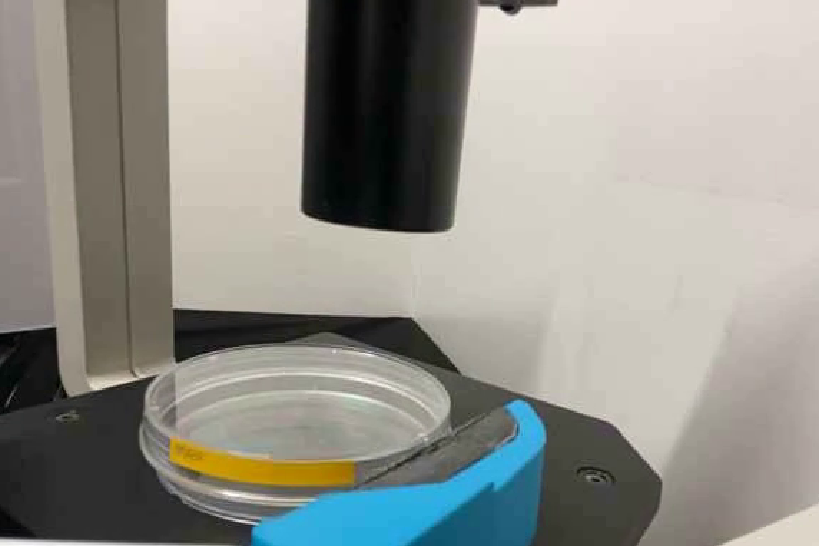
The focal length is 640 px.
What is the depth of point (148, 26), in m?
0.239
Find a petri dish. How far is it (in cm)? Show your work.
Position in the image: (287, 422)
Opposite edges: (150, 465), (426, 370)
Apparent span = √((426 - 150)² + (465 - 370)²) = 292 px
Physical span ≈ 9.6 cm
Distance from the camera = focal length × physical span / apparent span = 640 × 9.6 / 292 = 21.0 cm
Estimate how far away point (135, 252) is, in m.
0.261
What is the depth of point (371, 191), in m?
0.166
